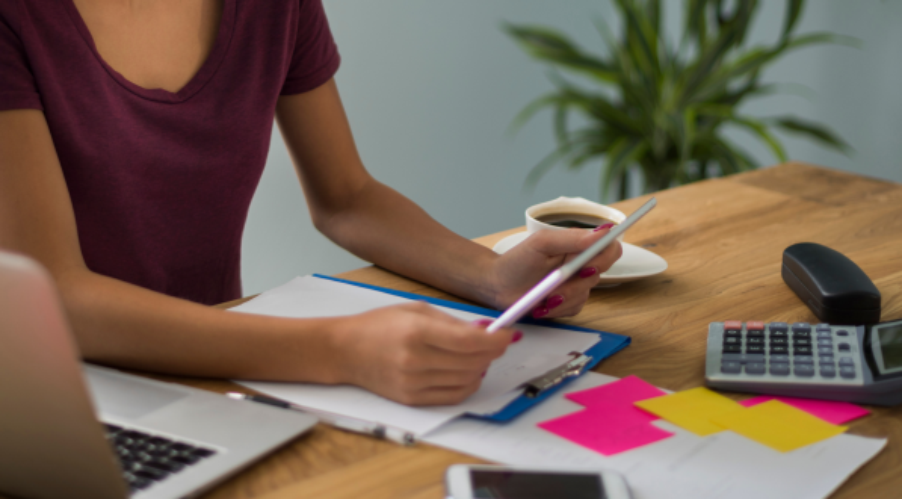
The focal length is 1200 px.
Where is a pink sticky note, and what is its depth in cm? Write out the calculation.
Location: (606, 430)
Edge pixels: (538, 425), (671, 434)
Apparent size = sqrt((671 - 538)**2 + (434 - 425)**2) = 133 px
Real size ~ 9.9 cm
Depth = focal length * real size / apparent size = 1200 * 9.9 / 133 = 89.3 cm
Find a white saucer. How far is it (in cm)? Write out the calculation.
Location: (618, 269)
Edge pixels: (496, 244), (665, 269)
Apparent size = sqrt((665 - 496)**2 + (269 - 244)**2) = 171 px
Real size ~ 17.1 cm
Depth = focal length * real size / apparent size = 1200 * 17.1 / 171 = 120.0 cm
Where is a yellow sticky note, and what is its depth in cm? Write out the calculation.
Location: (778, 425)
Edge pixels: (713, 418), (845, 430)
Apparent size = sqrt((845 - 713)**2 + (430 - 418)**2) = 133 px
Real size ~ 9.9 cm
Depth = focal length * real size / apparent size = 1200 * 9.9 / 133 = 89.3 cm
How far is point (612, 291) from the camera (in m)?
1.174
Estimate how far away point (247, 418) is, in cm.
87.4
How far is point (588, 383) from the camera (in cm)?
95.9
